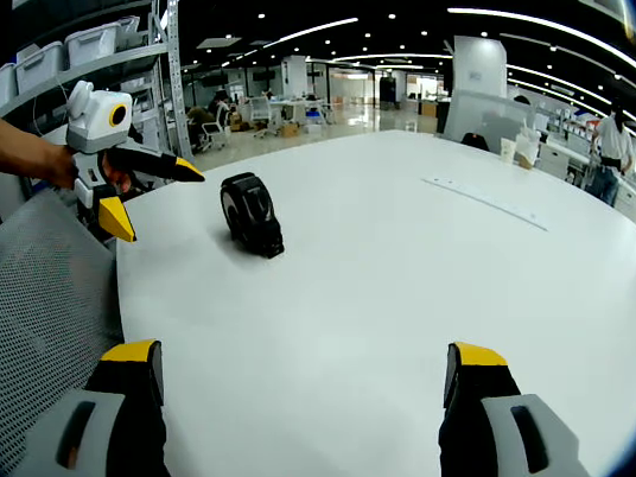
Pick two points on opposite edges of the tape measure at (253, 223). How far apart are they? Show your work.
True span ≈ 10.6 cm
Opposite edges: (237, 174), (264, 257)
Span in pixels = √((264 − 237)² + (257 − 174)²) = 87 px
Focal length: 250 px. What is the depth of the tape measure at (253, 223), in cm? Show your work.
Distance from the camera = focal length × true span / span in pixels = 250 × 10.6 / 87 = 30.5 cm
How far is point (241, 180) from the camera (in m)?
0.30
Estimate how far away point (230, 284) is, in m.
0.26
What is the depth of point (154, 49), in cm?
74.8
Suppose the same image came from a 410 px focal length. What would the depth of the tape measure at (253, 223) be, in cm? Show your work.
Distance from the camera = focal length × true span / span in pixels = 410 × 10.6 / 87 = 50.0 cm
